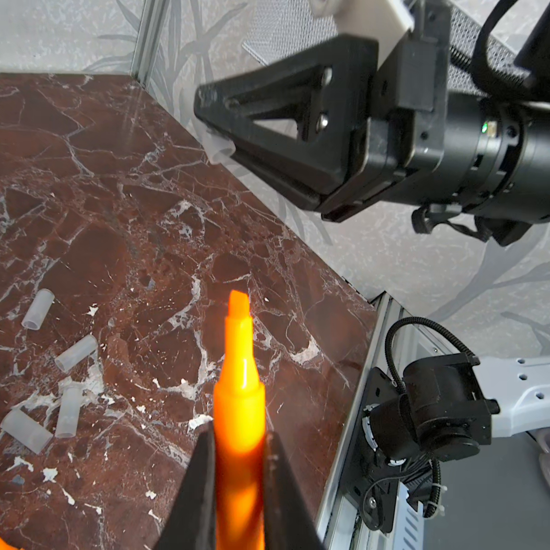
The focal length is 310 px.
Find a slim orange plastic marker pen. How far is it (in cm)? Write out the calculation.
Location: (239, 405)
Opposite edges: (213, 420), (266, 420)
Size in the image = 266 - 213 = 53 px
Physical size ≈ 1.4 cm
Depth = focal length * physical size / size in the image = 310 * 1.4 / 53 = 8.2 cm
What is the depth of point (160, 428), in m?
0.297
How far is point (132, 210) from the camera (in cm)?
44.5
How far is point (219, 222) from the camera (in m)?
0.529
